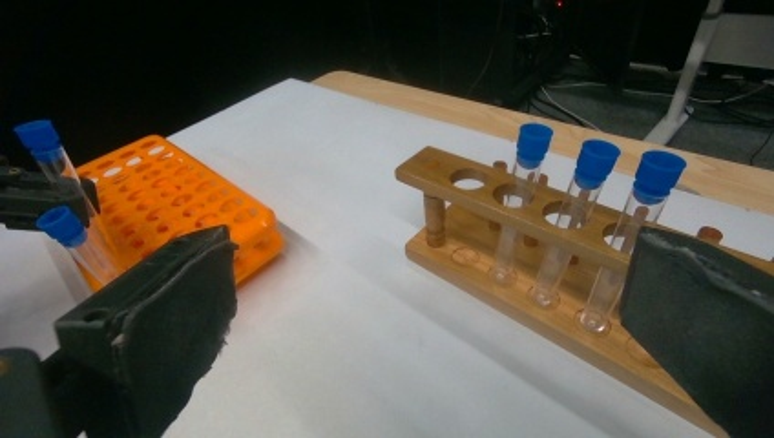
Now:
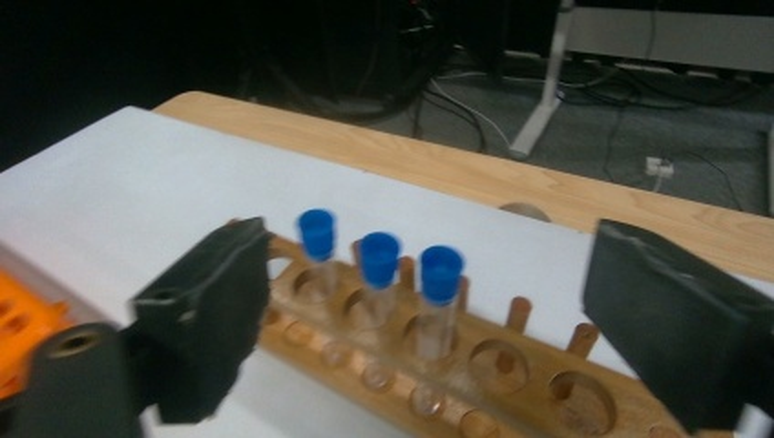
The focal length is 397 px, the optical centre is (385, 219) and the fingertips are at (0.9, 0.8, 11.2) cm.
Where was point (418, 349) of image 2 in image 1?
[615, 247]
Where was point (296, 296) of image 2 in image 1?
[495, 202]
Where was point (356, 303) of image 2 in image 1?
[550, 213]
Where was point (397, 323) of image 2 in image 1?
[595, 227]
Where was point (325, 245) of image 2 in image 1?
[540, 152]
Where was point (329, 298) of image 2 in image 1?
[529, 205]
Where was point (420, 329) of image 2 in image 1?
[616, 233]
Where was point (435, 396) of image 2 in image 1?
[602, 317]
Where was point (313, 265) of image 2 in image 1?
[517, 175]
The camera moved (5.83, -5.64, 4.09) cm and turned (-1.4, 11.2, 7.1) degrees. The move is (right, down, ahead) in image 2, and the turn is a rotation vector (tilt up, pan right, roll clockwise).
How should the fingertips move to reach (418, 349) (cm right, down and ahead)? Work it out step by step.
Same point in image 1: (615, 247)
Lens distortion: small
Corrected for the turn = (615, 247) rotated by (1.4, -11.2, -7.1) degrees = (522, 214)
Parallax in y = 214 - 349 = -135 px
Pixels from centre = 214 - 219 = -5 px
Depth = (focal length · move down - pixels from centre · move ahead) / parallax = (397 · (-5.64) - (-5) · 4.09) / (-135) = (-2239.08 - (-20.45)) / (-135) = -2218.63 / (-135) = 16.4 cm
Right of the camera = (x - centre x) · depth / focal length = (418 - 385) · 16.4 / 397 = 1.4 cm
Down from the camera = (y - centre y) · depth / focal length = (349 - 219) · 16.4 / 397 = 5.4 cm
Offset = (right, down, depth) - fingertips = (1.4, 5.4, 16.4) - (0.9, 0.8, 11.2) = (0.5, 4.6, 5.2) cm
If I closed now, would that point be between the fingertips? no
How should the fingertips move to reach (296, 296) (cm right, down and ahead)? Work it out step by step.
Same point in image 1: (495, 202)
Lens distortion: small
Corrected for the turn = (495, 202) rotated by (1.4, -11.2, -7.1) degrees = (412, 185)
Parallax in x = 412 - 296 = 116 px
Pixels from centre = 412 - 385 = 27 px
Depth = (focal length · move right - pixels from centre · move ahead) / parallax = (397 · 5.83 - 27 · 4.09) / 116 = (2314.51 - 110.43) / 116 = 2204.08 / 116 = 19.0 cm
Right of the camera = (x - centre x) · depth / focal length = (296 - 385) · 19.0 / 397 = -4.3 cm
Down from the camera = (y - centre y) · depth / focal length = (296 - 219) · 19.0 / 397 = 3.7 cm
Offset = (right, down, depth) - fingertips = (-4.3, 3.7, 19.0) - (0.9, 0.8, 11.2) = (-5.2, 2.9, 7.8) cm
If I closed now, would that point be between the fingertips? no
